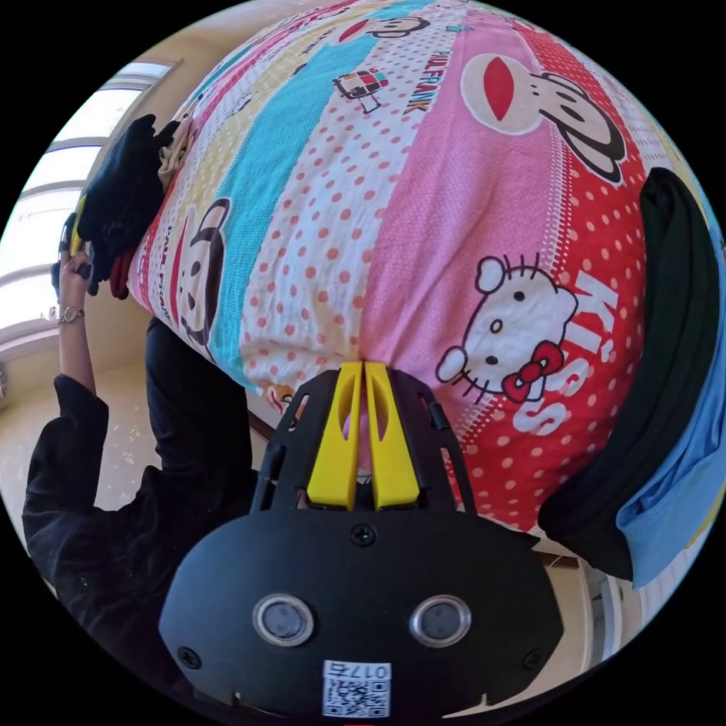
The range offset of the point at <207, 203> beyond the point at <447, 227> is 67 millimetres.
In this image, the depth of the point at <329, 429> is roughly 79 millimetres.
For the point at <319, 276> versus the point at <215, 345>, closer to the camera is the point at <319, 276>.
The depth of the point at <453, 444> is 73 millimetres.
The point at <298, 360> appears at a camera distance of 145 millimetres.
The actual distance between the point at <447, 227> and the point at <298, 360> is close to 123 millimetres.
